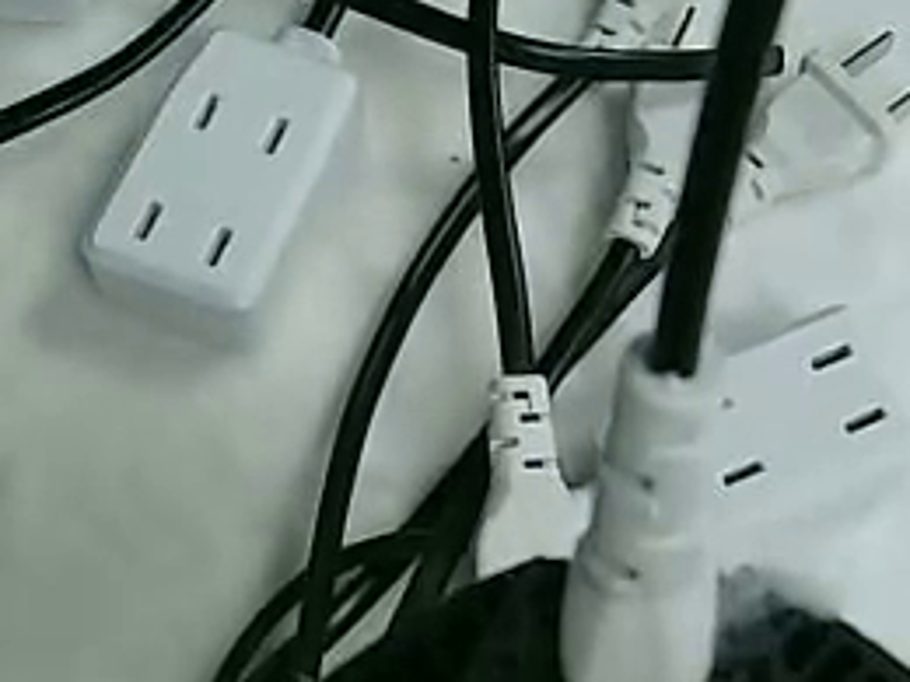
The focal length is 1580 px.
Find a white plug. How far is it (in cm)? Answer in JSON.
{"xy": [215, 187], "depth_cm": 25.4}
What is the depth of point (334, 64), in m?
0.270
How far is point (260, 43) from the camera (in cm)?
26.7
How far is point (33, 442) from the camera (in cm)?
25.4
